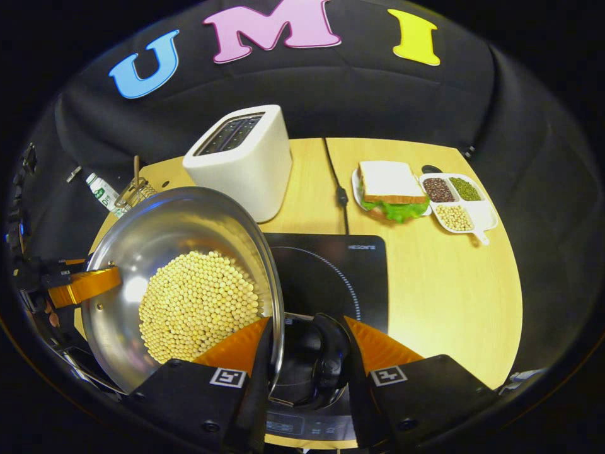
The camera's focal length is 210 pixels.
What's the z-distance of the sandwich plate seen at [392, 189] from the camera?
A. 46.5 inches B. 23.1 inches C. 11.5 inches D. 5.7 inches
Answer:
C
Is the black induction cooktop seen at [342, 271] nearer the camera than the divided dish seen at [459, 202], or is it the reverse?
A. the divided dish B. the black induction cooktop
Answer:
B
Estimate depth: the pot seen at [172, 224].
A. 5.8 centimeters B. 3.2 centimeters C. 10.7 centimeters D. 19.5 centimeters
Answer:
D
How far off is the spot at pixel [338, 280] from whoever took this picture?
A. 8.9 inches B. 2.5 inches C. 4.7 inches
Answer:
A
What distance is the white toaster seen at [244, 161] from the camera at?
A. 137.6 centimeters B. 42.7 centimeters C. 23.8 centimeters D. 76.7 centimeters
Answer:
C
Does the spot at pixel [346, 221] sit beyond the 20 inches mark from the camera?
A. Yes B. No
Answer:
B
